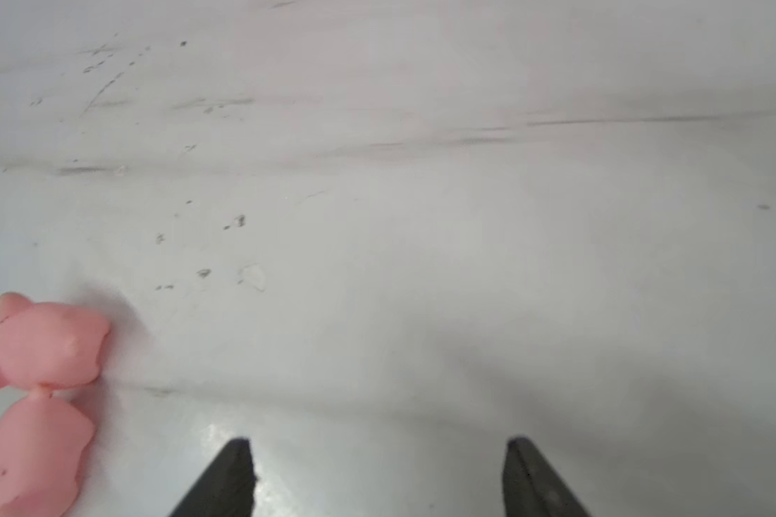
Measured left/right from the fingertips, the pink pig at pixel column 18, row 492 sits 0.117m to the left.
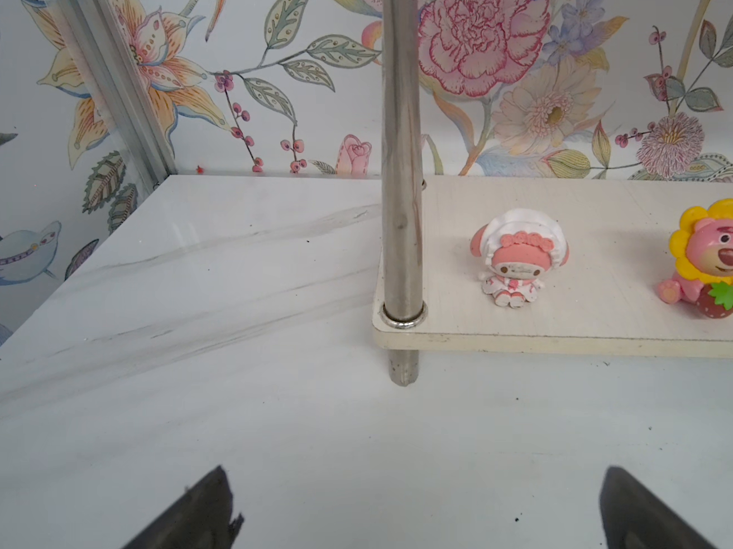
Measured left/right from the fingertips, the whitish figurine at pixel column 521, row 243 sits 0.060m to the right.
